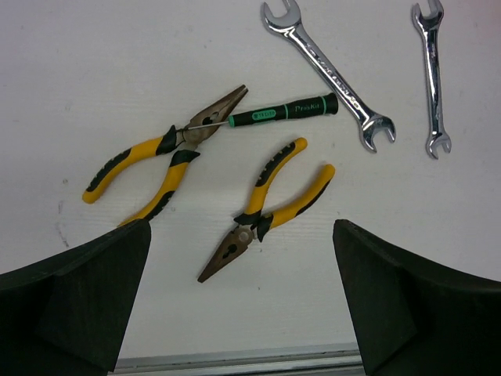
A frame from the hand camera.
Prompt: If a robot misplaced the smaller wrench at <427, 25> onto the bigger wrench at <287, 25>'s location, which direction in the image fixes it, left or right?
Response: right

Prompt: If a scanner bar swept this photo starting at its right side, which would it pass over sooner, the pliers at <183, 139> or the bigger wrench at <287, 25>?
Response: the bigger wrench

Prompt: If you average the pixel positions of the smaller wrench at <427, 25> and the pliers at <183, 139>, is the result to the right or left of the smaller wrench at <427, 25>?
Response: left

